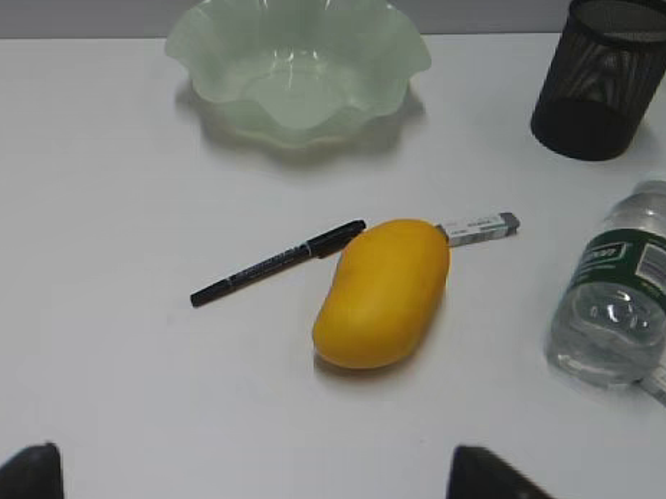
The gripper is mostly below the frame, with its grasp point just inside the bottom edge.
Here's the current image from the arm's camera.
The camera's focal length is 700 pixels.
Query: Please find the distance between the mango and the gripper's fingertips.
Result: 29.4 centimeters
